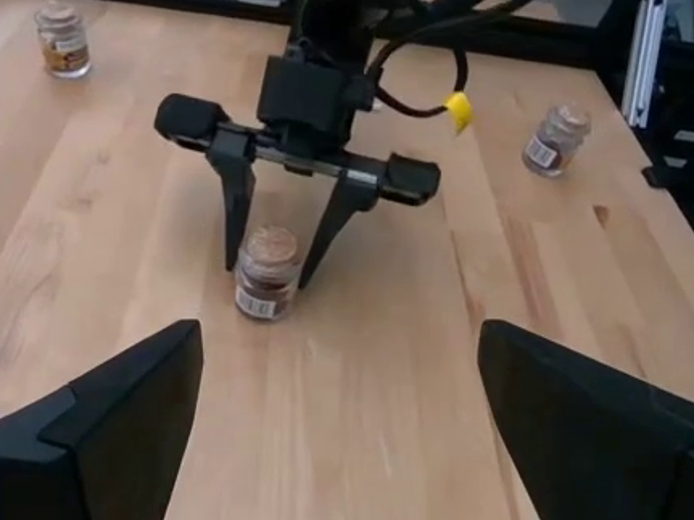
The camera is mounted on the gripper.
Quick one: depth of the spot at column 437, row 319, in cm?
~37.7cm
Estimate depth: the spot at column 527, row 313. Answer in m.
~0.398m
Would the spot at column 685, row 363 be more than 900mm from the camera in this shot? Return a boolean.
False
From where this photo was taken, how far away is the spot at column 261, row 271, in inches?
~12.3in
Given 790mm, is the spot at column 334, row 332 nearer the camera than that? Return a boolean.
True
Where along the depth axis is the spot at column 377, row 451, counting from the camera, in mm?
~305mm
